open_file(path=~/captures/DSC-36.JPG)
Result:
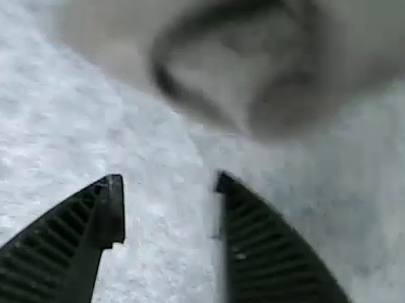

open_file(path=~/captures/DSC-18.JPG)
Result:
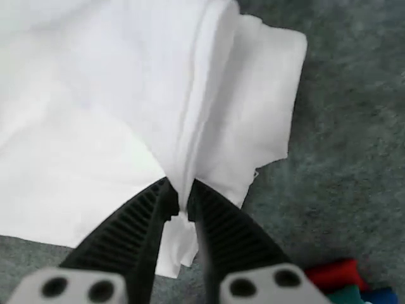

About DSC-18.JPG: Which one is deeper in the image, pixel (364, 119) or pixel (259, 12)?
pixel (364, 119)
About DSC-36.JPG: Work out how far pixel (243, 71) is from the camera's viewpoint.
20.7 cm
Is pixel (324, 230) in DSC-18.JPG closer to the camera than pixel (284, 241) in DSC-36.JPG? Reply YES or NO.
NO
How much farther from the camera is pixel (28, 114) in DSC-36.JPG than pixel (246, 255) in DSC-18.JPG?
11.5 cm
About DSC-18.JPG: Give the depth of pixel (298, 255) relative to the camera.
20.5 cm
